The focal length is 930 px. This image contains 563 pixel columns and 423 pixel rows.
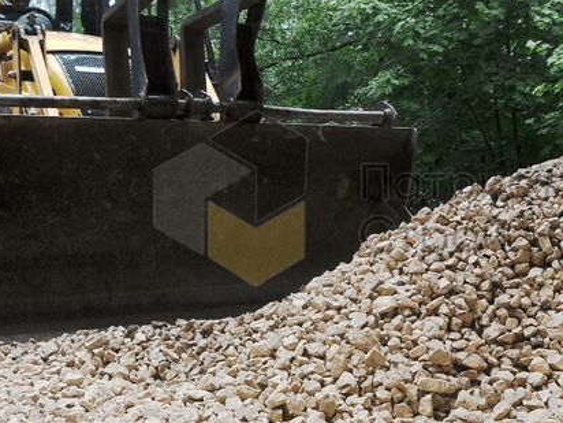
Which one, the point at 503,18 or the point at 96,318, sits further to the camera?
the point at 503,18

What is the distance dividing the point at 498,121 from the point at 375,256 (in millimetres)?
5077

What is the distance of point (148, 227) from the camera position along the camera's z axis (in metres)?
4.79

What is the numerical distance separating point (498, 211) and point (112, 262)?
197 centimetres

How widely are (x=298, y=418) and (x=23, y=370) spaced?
134 cm

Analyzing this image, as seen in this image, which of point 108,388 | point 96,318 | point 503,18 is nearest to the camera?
point 108,388

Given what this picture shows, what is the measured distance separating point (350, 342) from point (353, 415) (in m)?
0.46

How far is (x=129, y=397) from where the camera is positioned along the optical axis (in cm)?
363

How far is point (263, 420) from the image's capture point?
3.37 metres

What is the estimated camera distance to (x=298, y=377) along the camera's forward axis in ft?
11.9

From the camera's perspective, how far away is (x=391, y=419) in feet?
10.9

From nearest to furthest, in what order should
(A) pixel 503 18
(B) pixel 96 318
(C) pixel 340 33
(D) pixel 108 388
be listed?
(D) pixel 108 388 → (B) pixel 96 318 → (A) pixel 503 18 → (C) pixel 340 33

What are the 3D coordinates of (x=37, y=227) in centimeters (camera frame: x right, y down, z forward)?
(-117, 8, 458)

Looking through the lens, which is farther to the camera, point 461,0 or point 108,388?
point 461,0

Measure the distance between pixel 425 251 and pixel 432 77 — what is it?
533cm

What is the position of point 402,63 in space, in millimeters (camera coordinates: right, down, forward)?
(1248, -1524, 9490)

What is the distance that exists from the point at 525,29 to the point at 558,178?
4.18 meters

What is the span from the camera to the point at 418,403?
11.3 feet

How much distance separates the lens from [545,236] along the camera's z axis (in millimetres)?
4403

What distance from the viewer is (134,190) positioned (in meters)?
4.76

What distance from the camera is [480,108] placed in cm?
935

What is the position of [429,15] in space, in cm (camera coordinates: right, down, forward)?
(149, -196, 921)

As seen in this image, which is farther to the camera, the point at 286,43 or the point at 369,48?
the point at 286,43
